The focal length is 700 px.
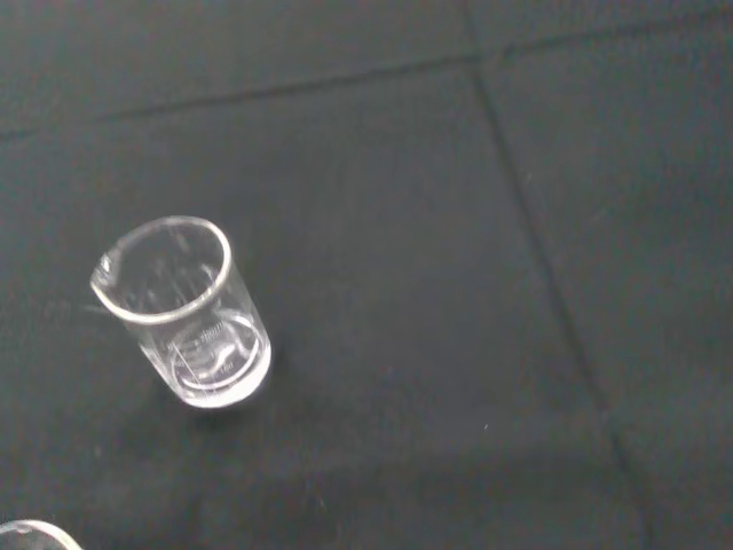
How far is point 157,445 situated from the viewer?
0.403 metres

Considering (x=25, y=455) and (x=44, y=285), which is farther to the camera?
(x=44, y=285)

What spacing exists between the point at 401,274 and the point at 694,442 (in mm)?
195

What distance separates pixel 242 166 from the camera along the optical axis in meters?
0.546

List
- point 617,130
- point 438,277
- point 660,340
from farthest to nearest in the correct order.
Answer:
1. point 617,130
2. point 438,277
3. point 660,340

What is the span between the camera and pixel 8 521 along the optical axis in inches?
15.15

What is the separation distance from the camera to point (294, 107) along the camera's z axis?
23.03 inches

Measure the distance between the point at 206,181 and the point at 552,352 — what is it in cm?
29.2

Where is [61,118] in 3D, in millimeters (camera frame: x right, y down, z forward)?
(-268, -137, 614)

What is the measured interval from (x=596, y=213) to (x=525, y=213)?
0.046 meters

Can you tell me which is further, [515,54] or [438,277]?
[515,54]

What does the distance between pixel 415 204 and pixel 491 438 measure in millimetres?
185

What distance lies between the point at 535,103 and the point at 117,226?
0.332m

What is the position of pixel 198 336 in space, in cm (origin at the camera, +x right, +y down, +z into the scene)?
(-8.8, 3.1, 36.3)

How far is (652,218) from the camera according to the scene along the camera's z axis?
462 mm

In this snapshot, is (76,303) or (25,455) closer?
(25,455)

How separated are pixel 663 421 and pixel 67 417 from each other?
0.340m

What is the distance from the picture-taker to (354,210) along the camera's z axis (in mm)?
501

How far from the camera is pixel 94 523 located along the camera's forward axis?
1.241 ft

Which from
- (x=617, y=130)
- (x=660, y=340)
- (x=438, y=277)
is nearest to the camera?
(x=660, y=340)

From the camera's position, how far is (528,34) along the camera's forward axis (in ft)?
1.983

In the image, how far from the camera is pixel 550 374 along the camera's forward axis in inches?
15.70

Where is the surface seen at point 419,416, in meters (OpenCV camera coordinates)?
(0.028, 0.079, 0.393)
